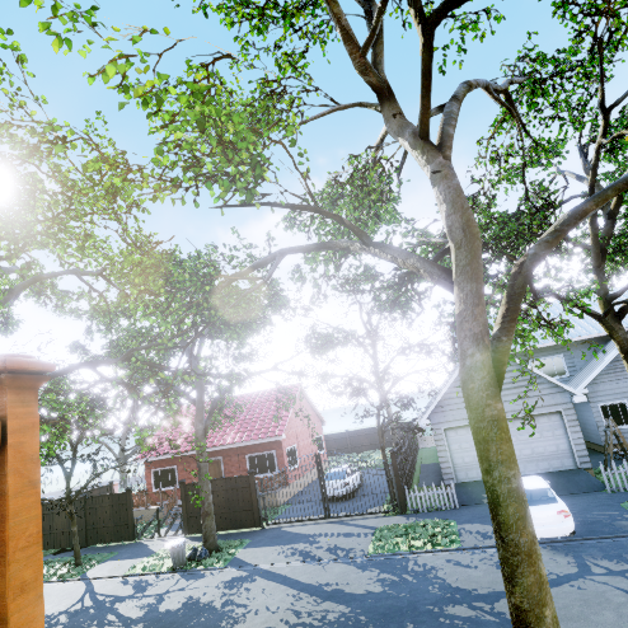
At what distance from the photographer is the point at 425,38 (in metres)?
5.82

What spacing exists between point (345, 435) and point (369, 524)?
972 inches

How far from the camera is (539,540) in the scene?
1222 centimetres

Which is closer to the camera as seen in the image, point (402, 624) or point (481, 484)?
point (402, 624)

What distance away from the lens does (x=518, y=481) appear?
4925 millimetres

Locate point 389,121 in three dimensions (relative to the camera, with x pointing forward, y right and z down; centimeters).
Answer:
(711, 130, -329)

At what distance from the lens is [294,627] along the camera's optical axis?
376 inches

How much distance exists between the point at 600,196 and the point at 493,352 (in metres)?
2.57

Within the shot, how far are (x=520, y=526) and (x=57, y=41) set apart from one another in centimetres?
735

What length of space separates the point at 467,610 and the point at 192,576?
9.75 metres

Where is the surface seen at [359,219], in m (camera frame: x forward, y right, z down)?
(9.47, 1.04, -2.16)

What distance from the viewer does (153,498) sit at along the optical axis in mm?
26321

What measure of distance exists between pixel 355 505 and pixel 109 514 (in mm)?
12788

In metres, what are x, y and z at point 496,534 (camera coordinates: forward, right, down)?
(4.91, 2.21, 2.68)

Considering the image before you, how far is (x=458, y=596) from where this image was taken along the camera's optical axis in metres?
9.73

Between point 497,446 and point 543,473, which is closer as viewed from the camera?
point 497,446

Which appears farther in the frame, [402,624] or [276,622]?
[276,622]

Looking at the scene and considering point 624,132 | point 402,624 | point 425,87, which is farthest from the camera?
point 624,132

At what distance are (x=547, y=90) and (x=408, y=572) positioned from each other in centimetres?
1406

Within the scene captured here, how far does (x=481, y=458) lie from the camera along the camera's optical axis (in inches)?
200

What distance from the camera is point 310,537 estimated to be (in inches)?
635

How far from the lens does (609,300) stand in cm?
1397

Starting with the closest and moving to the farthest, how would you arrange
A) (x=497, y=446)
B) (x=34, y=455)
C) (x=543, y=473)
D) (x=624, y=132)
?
(x=34, y=455)
(x=497, y=446)
(x=624, y=132)
(x=543, y=473)
